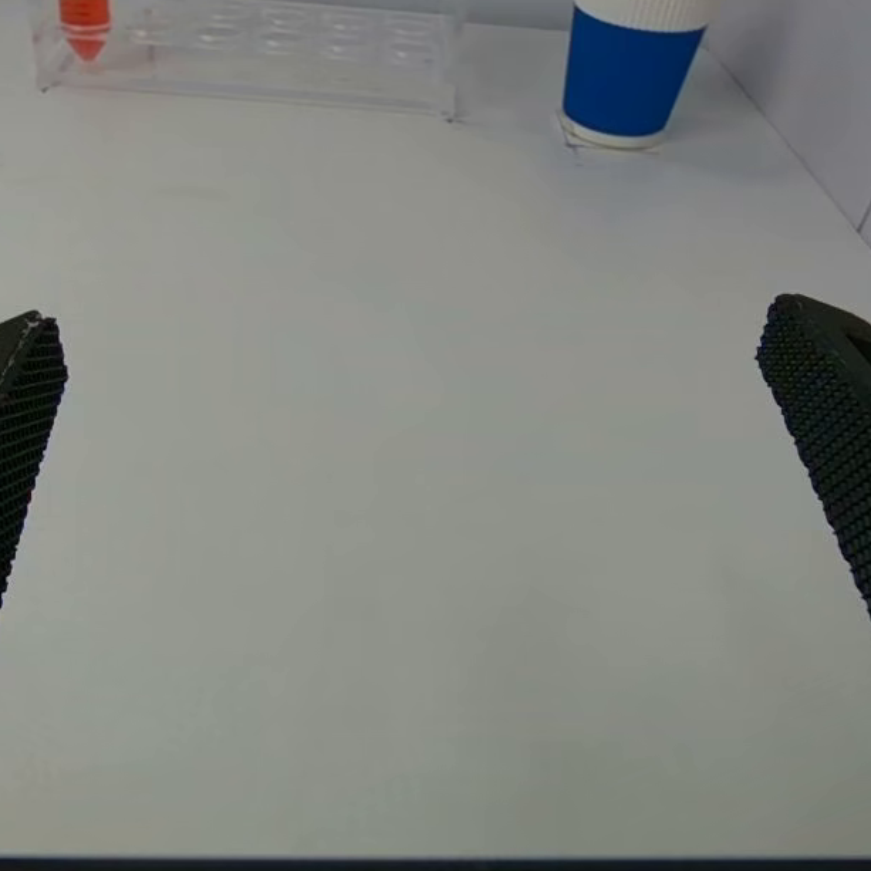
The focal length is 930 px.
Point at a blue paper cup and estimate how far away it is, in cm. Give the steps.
Pixel: (647, 9)
Edge pixels: (570, 39), (693, 52)
Size in the image = sqrt((693 - 570)^2 + (52 - 39)^2) = 124 px
True size ≈ 6.3 cm
Depth = focal length * true size / size in the image = 930 * 6.3 / 124 = 47.2 cm
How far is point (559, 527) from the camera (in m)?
0.289
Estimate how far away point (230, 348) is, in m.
0.348
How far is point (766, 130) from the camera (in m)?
0.548
